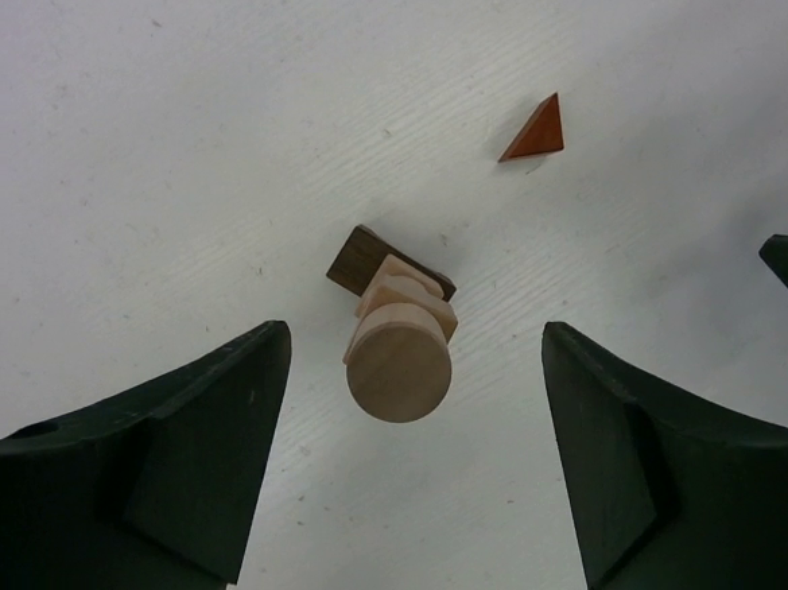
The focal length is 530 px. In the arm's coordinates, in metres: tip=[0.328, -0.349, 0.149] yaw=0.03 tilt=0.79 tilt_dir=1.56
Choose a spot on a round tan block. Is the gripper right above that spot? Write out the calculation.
Round tan block: at (399, 364)
Spot straight below the gripper: (410, 349)
Offset right in the picture ≈ -0.003 m
Offset up in the picture ≈ -0.005 m
Picture right, in the arm's axes = (cos(yaw), sin(yaw)) = (cos(0.03), sin(0.03)) = (1.000, 0.030)
Picture up, in the arm's axes = (-sin(yaw), cos(yaw)) = (-0.030, 1.000)
Move = offset right · picture right + offset up · picture up = -0.003 · (1.000, 0.030) + (-0.005) · (-0.030, 1.000) = (-0.003, -0.005) m
New position = tip + move = (0.328, -0.349) + (-0.003, -0.005) = (0.325, -0.354) m
Distance to move = √((-0.003)² + (-0.005)²) = 0.006 m
Lined up (within 0.02 m)? 0.006 < 0.02, so yes
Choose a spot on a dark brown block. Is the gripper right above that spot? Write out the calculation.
Dark brown block: at (364, 252)
Spot straight below the gripper: (410, 349)
Offset right in the picture ≈ -0.023 m
Offset up in the picture ≈ 0.027 m
Picture right, in the arm's axes = (cos(yaw), sin(yaw)) = (cos(0.03), sin(0.03)) = (1.000, 0.030)
Picture up, in the arm's axes = (-sin(yaw), cos(yaw)) = (-0.030, 1.000)
Move = offset right · picture right + offset up · picture up = -0.023 · (1.000, 0.030) + 0.027 · (-0.030, 1.000) = (-0.024, 0.026) m
New position = tip + move = (0.328, -0.349) + (-0.024, 0.026) = (0.304, -0.323) m
Distance to move = √((-0.024)² + 0.026²) = 0.035 m
Lined up (within 0.02 m)? 0.035 ≥ 0.02, so no
